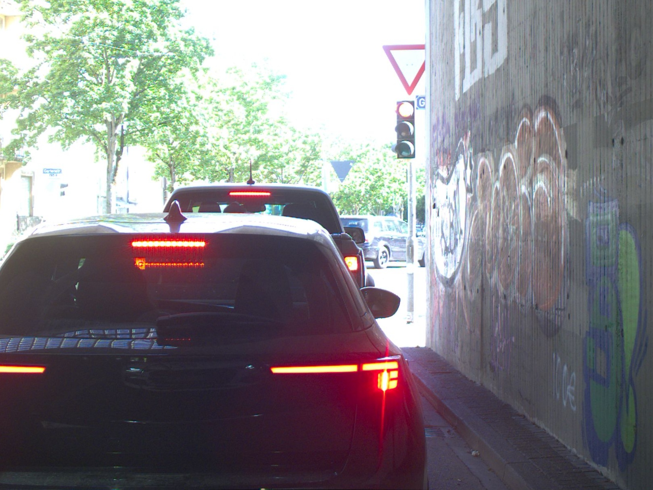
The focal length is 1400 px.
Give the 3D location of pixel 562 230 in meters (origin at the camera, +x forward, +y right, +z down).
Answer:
(9.21, 1.55, -0.09)

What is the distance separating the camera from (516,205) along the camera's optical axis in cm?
1092

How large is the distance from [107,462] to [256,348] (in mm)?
576

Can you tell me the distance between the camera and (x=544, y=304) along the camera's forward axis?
9.79 metres

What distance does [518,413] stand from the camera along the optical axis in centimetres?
1047

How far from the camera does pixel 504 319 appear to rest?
1145cm

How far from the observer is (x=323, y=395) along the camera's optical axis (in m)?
4.27

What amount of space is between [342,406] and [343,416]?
0.03 m

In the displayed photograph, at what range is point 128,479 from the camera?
427 cm

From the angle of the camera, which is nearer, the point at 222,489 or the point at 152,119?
the point at 222,489

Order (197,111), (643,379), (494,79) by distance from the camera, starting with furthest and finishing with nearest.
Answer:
(197,111), (494,79), (643,379)

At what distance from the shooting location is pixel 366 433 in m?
4.43

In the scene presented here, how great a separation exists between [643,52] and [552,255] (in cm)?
254

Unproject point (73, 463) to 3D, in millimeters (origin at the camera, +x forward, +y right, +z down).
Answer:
(4301, -780, 670)

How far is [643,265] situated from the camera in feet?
23.5

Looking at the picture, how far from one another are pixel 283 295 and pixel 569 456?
14.3ft

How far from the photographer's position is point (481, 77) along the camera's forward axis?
12.7 m

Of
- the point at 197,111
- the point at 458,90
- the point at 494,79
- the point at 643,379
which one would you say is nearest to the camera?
the point at 643,379

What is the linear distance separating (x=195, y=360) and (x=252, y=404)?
26 cm

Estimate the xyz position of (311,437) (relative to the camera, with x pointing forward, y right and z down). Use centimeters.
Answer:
(436, -5, 60)

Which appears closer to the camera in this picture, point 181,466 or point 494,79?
point 181,466

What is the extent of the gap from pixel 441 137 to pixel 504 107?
13.4 ft
